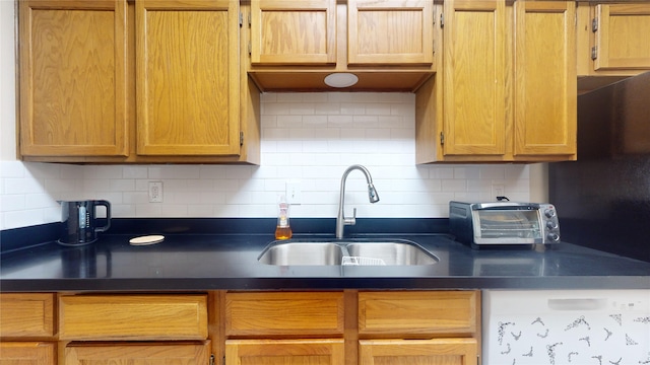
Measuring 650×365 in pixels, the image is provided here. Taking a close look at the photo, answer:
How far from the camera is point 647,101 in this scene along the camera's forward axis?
1.04 metres

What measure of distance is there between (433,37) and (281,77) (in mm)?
715

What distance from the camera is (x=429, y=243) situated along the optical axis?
1.37m

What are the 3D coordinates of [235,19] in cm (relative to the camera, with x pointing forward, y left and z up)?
(122, 39, 71)

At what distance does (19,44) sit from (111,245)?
0.96 meters

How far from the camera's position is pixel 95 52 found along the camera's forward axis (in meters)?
1.21

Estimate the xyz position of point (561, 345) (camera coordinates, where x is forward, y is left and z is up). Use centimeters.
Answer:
(91, -77, -53)

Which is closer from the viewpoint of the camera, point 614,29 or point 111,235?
point 614,29

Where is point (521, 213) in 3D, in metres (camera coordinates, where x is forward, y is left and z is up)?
(1.28, -0.91, -0.14)

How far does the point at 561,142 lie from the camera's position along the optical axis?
1243 mm

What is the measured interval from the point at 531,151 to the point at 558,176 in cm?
42

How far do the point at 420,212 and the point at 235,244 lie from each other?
3.32ft

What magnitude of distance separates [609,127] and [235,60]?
164cm

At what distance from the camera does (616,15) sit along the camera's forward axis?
1.23m

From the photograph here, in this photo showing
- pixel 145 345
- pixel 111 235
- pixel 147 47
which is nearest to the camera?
pixel 145 345

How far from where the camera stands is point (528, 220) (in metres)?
1.27

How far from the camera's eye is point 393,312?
2.98ft

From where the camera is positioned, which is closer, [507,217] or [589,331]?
[589,331]

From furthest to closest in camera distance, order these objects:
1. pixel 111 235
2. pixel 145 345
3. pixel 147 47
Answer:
pixel 111 235, pixel 147 47, pixel 145 345

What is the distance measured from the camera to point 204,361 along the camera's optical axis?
90cm

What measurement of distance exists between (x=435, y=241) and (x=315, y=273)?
0.76m

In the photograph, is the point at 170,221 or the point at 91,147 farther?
the point at 170,221

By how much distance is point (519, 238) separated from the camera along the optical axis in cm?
122
